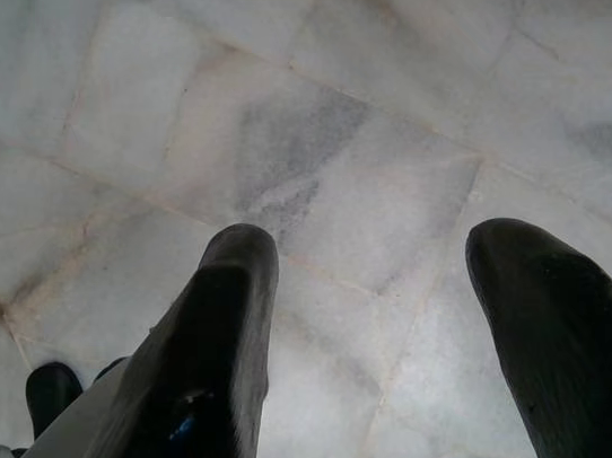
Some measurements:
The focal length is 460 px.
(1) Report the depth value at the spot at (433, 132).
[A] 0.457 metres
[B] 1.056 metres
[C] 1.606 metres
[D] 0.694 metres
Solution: [D]
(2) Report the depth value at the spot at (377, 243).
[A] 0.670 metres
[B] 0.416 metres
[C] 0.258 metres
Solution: [A]
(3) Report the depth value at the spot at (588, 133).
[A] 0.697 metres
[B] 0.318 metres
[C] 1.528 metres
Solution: [A]
